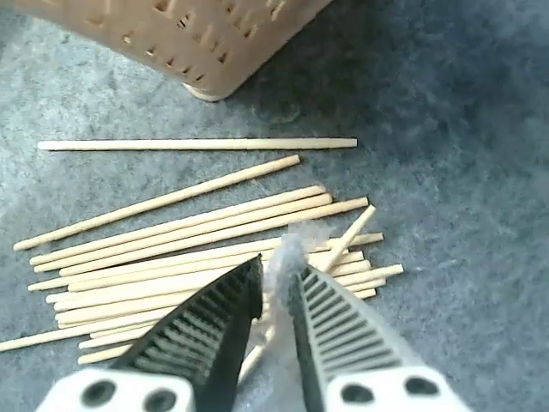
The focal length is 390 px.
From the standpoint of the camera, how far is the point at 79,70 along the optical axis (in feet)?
0.77

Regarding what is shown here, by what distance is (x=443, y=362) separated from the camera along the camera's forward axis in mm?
202

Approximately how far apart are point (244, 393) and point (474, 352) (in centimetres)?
12.8

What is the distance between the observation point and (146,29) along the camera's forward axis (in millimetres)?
125

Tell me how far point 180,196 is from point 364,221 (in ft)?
0.34

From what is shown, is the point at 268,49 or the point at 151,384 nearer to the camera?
the point at 151,384

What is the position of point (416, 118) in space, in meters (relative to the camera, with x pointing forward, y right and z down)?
(0.195, 0.071, -0.044)

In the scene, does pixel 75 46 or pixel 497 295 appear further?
pixel 75 46

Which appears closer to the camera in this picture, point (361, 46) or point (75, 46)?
point (361, 46)

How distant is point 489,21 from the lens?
18.5cm

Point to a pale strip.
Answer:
[286,249]

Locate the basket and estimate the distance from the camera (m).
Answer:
[198, 42], 0.154 m

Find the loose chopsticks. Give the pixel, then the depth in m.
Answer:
(199,259), 0.224 m

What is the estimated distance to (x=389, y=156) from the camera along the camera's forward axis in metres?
0.20

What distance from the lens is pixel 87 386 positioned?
0.07m

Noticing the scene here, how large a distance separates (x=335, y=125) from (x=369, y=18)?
55 mm

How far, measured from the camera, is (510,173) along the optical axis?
0.19 m

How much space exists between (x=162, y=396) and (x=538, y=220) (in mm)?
189

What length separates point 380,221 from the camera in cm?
20.3

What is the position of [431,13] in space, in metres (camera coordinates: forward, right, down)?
(0.191, 0.077, -0.094)
